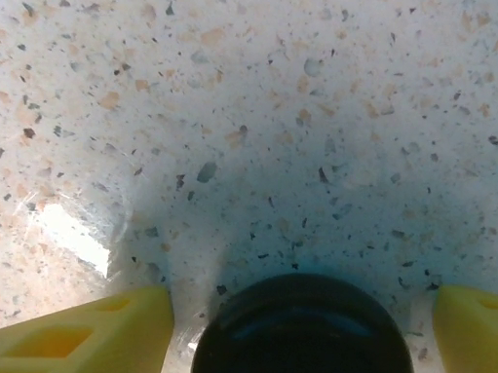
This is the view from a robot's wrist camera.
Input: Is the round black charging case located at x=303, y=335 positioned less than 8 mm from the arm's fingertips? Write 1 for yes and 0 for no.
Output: 0
